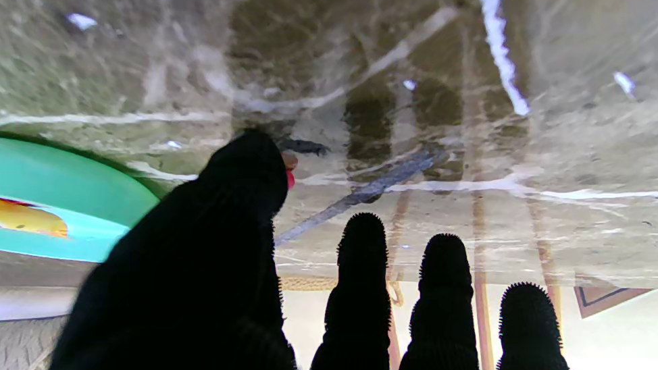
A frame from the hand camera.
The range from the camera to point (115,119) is 4.3 inches.
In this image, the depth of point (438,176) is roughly 5.2 inches.
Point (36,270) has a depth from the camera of 18.8 inches.
